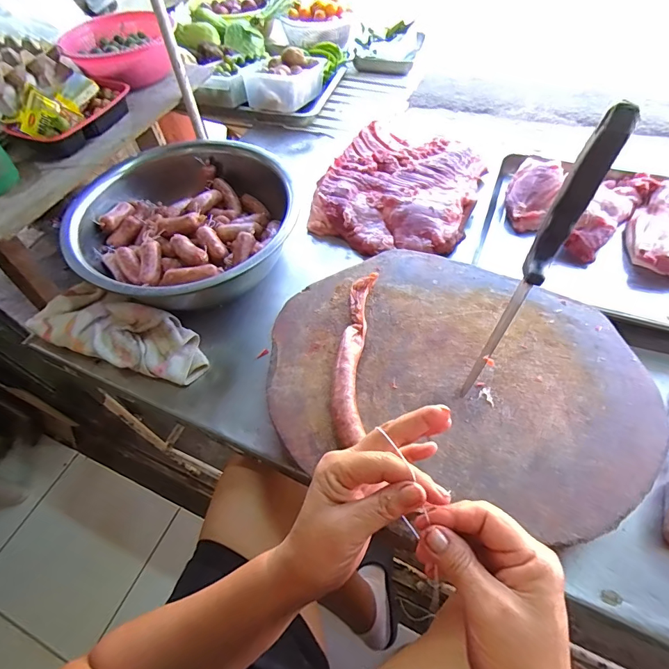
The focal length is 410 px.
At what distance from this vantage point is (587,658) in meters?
0.764

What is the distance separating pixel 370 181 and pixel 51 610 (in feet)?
4.457

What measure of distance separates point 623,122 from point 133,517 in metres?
1.384

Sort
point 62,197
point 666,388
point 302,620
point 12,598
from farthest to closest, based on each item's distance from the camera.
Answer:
point 12,598 > point 62,197 > point 666,388 > point 302,620

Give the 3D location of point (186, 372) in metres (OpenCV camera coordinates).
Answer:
(-0.222, 0.057, 0.609)

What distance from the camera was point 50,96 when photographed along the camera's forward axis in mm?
693

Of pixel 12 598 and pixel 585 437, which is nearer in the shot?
pixel 585 437

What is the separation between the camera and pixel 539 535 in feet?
1.282

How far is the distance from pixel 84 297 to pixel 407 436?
1.985ft

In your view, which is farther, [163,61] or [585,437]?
[163,61]

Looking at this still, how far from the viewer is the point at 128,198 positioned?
738 mm

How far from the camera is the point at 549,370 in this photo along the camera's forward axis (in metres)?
0.499

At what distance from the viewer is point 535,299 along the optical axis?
0.554m

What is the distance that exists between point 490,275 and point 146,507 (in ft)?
3.819

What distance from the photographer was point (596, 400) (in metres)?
0.472

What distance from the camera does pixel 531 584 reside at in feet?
0.781

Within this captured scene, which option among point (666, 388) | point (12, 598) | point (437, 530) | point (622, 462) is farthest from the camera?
point (12, 598)

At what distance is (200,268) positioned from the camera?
607mm

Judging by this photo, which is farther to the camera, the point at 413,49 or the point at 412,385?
the point at 413,49

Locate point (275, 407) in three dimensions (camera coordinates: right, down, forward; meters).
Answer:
(-0.070, 0.086, 0.481)

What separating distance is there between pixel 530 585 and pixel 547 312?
1.289 ft

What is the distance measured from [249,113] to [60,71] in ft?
1.361

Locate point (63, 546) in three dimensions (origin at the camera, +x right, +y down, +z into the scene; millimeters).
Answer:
(-750, 586, 1131)
